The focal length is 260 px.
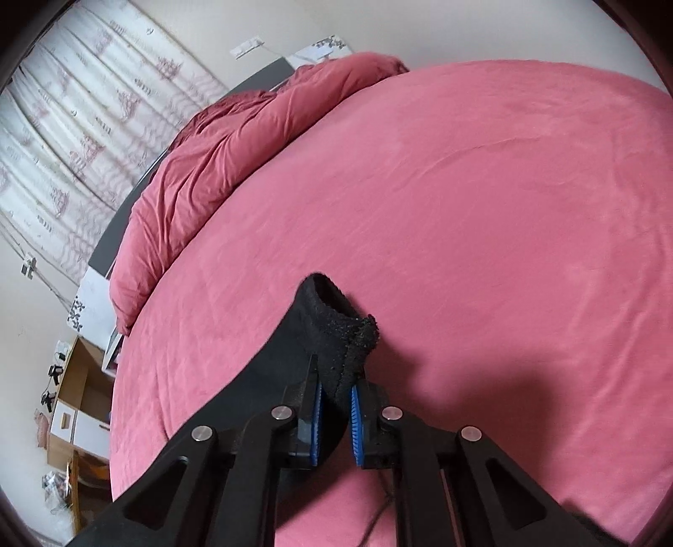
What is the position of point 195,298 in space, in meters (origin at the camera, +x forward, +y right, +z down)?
(0.474, -0.283, 0.012)

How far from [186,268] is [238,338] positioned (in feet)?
1.568

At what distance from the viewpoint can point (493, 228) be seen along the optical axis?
0.190 metres

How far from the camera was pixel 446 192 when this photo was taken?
0.799 ft

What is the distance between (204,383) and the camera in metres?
0.299

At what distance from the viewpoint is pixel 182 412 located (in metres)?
0.294

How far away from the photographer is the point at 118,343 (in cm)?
124.7

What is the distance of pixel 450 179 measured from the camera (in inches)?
9.85

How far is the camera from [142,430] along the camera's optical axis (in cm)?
34.6

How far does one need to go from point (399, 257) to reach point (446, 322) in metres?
0.082

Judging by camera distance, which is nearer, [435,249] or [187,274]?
[435,249]

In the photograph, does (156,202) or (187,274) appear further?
(156,202)

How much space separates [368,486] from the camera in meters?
0.136

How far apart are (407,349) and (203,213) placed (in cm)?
84.5

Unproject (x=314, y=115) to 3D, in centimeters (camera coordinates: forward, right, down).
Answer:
(76.1, -7.0, -62.8)

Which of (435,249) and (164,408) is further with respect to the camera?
(164,408)

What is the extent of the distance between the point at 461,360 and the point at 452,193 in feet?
0.578

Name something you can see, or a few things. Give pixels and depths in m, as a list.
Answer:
- rumpled darker pink duvet [236,143]: 0.740 m
- bunched quilt [202,168]: 0.762 m
- pink velvety sheet [484,211]: 0.205 m
